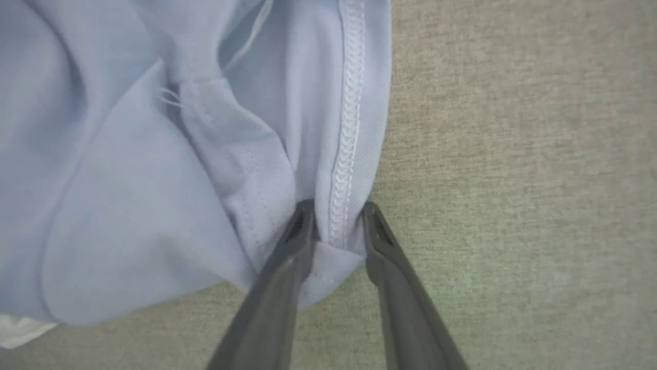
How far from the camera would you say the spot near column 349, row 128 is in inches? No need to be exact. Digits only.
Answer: 4
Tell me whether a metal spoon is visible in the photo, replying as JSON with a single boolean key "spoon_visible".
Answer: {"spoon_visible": false}
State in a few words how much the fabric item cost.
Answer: Can't tell from the photo.
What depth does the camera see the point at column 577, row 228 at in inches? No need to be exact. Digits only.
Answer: 3
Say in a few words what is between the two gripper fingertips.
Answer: A stitched part of the pale blue fabric.
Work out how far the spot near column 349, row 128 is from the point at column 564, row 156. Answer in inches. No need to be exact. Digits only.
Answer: 3
